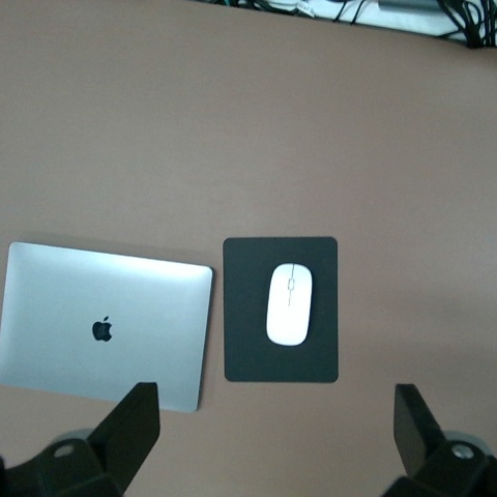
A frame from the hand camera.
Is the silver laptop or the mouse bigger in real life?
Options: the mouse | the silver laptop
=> the silver laptop
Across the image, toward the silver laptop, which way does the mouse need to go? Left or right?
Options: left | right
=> left
